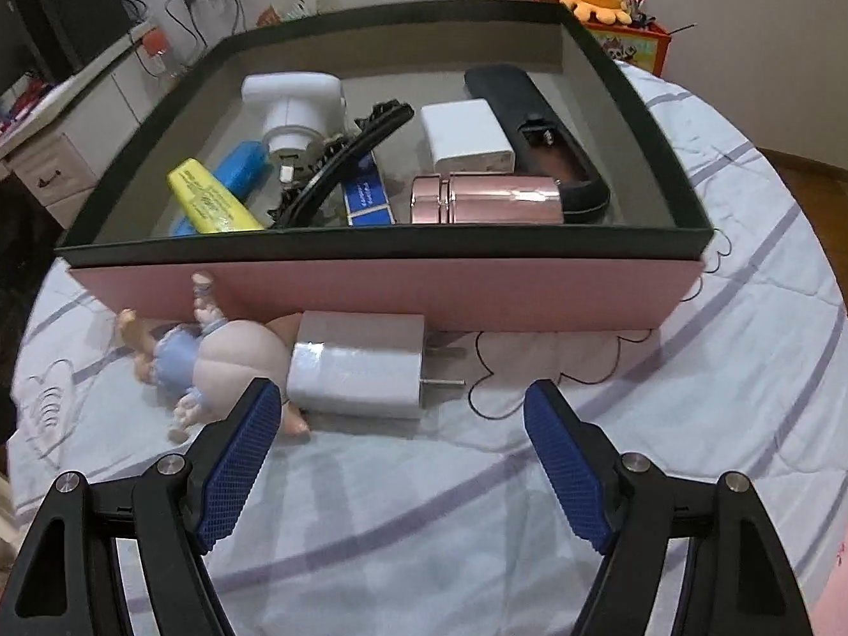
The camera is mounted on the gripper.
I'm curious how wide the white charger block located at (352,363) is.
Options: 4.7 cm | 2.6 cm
4.7 cm
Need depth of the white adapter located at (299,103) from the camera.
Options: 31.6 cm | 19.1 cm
19.1 cm
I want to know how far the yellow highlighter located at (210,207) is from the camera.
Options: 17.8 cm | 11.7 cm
17.8 cm
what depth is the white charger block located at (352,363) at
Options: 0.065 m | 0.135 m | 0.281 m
0.135 m
